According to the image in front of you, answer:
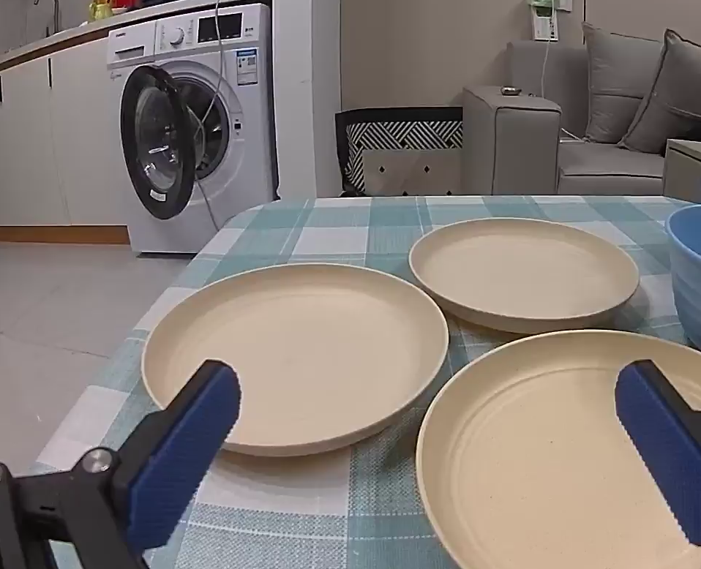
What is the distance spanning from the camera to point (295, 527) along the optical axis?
0.19 m

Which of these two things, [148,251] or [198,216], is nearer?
[198,216]

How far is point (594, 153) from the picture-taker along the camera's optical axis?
4.091ft

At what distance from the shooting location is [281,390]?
0.897ft

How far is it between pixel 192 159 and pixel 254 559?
3.808 ft

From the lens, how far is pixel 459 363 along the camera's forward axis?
0.28 metres

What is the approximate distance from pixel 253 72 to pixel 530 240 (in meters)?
1.13

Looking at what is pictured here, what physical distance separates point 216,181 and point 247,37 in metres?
0.48

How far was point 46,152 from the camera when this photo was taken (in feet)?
5.21

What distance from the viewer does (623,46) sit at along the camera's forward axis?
4.099 feet

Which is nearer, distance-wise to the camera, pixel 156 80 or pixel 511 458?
pixel 511 458

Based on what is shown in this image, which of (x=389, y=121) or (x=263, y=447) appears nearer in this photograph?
(x=263, y=447)

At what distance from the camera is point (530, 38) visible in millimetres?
1537

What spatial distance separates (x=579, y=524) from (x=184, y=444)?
0.17 m

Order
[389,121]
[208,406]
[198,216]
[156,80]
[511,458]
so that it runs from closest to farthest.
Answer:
[208,406] → [511,458] → [156,80] → [198,216] → [389,121]

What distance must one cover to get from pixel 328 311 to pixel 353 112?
1.61 metres

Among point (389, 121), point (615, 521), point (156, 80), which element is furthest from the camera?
point (389, 121)

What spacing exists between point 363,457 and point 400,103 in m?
1.78

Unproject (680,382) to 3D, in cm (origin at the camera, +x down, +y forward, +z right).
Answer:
(6.6, 21.1, 19.2)

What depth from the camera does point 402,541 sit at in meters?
0.18

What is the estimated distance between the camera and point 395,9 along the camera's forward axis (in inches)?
62.44

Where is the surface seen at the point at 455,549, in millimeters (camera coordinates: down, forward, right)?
(102, 146, 35)

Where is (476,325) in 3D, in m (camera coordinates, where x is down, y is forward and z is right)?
(0.032, 0.322, 0.092)
